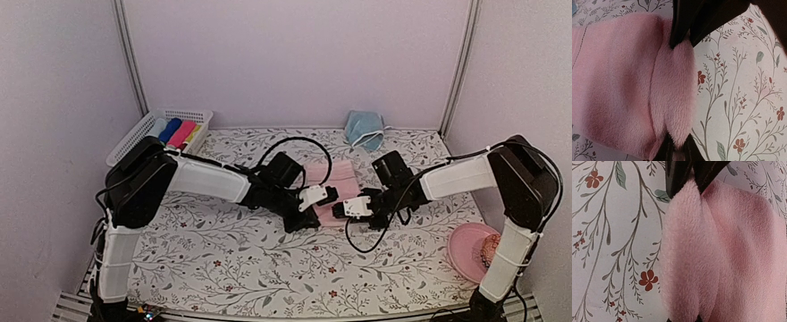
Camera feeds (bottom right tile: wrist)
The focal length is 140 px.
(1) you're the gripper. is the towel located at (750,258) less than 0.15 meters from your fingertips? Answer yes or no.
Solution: yes
